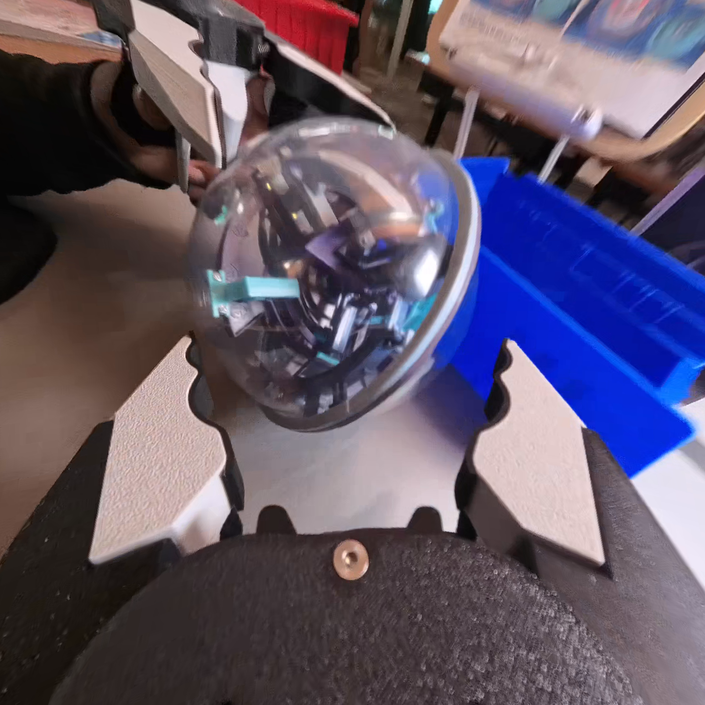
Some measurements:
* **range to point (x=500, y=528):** 6.4 cm
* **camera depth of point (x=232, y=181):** 11.7 cm
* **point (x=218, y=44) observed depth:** 16.1 cm
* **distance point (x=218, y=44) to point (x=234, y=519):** 25.7 cm
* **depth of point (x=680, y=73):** 26.6 cm
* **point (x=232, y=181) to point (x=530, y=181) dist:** 36.4 cm
